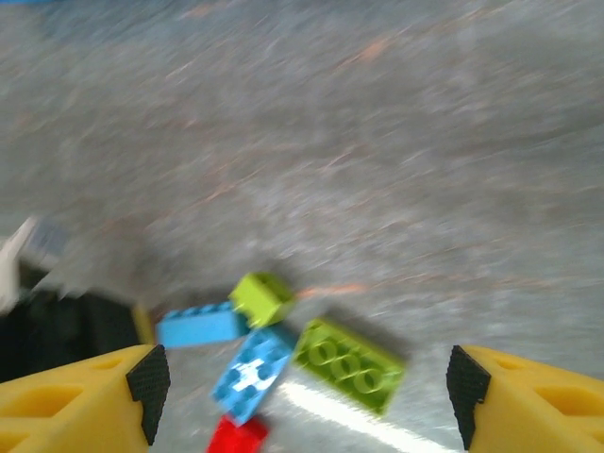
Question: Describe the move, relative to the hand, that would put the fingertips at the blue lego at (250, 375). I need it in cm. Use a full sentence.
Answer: Relative to the jaws and in their own frame, the blue lego at (250, 375) is 3.8 cm left, 12.8 cm down and 11.0 cm forward.

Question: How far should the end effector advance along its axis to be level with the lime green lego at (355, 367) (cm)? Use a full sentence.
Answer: In the gripper's forward direction, the gap from the tips to the lime green lego at (355, 367) measures 9.5 cm.

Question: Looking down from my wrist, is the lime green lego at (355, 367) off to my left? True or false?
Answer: false

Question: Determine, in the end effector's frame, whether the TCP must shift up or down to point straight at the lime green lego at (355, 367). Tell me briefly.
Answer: Move down.

